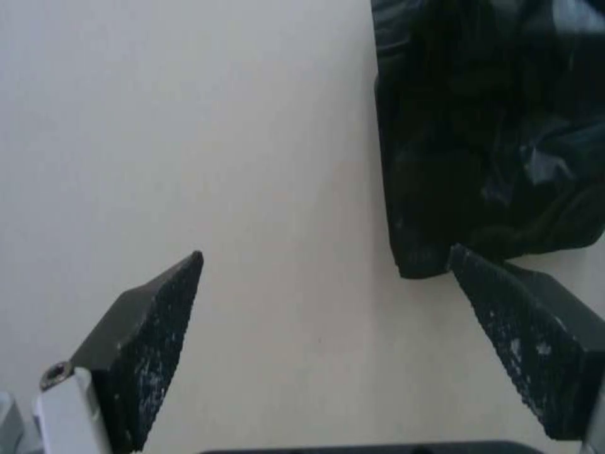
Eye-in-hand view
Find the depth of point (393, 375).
48.2 centimetres
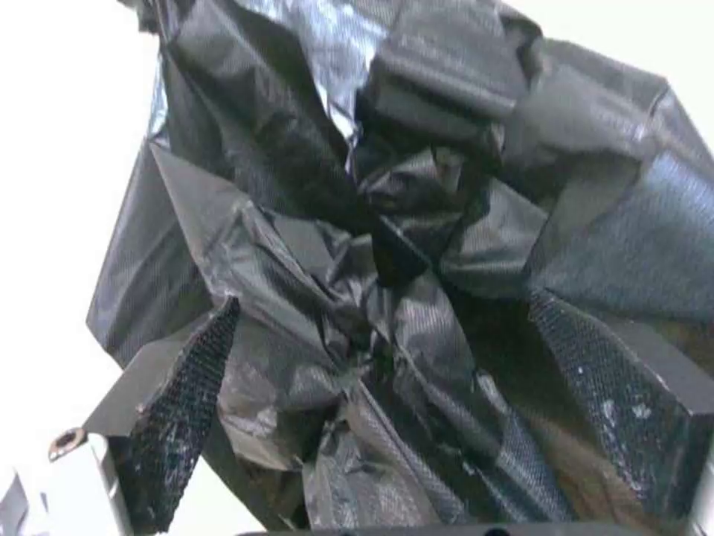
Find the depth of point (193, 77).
15.2 centimetres
